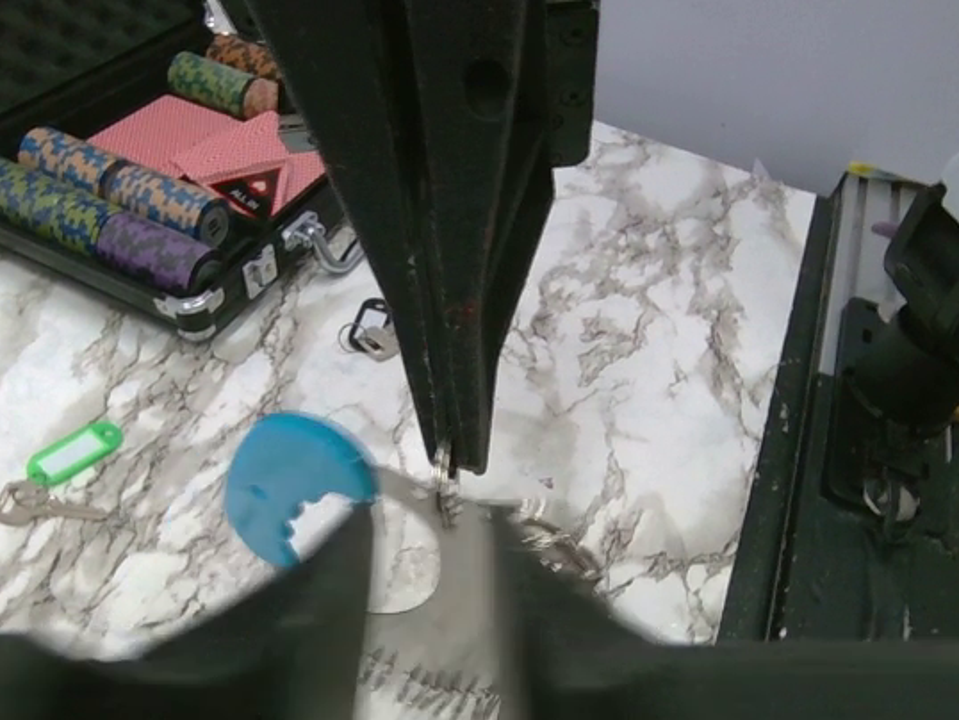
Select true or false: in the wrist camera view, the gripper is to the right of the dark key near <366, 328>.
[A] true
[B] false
[A] true
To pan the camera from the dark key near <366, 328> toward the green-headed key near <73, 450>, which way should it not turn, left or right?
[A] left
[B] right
[B] right
